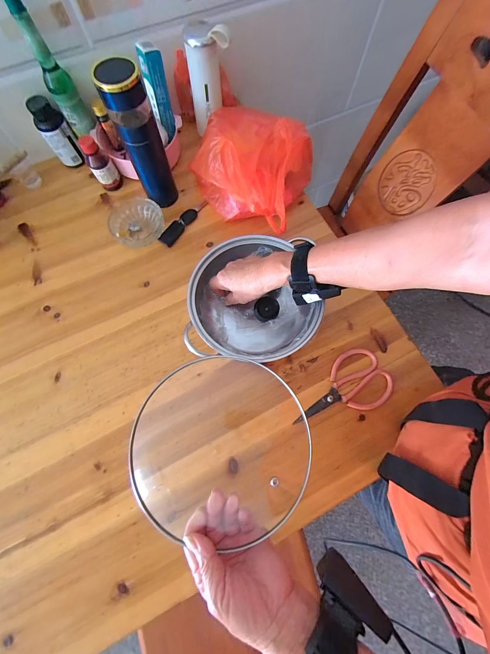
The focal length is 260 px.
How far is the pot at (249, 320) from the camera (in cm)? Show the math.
Edges: (187, 302), (324, 302)
True size parallel to the image plane ~ 23.8 cm
Size in pixels = 324 - 187 = 137 px
Depth = focal length * true size / size in pixels = 260 * 23.8 / 137 = 45.2 cm
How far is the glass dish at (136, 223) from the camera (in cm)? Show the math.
Edges: (107, 223), (164, 223)
True size parallel to the image plane ~ 11.4 cm
Size in pixels = 164 - 107 = 57 px
Depth = focal length * true size / size in pixels = 260 * 11.4 / 57 = 52.0 cm
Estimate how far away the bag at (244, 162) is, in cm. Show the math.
Edges: (196, 153), (308, 182)
True size parallel to the image plane ~ 22.2 cm
Size in pixels = sqrt((308 - 196)**2 + (182 - 153)**2) = 116 px
Depth = focal length * true size / size in pixels = 260 * 22.2 / 116 = 49.8 cm
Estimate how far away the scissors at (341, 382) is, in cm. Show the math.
Edges: (305, 416), (391, 377)
True size parallel to the image plane ~ 15.5 cm
Size in pixels = sqrt((391 - 305)**2 + (416 - 377)**2) = 94 px
Depth = focal length * true size / size in pixels = 260 * 15.5 / 94 = 42.9 cm
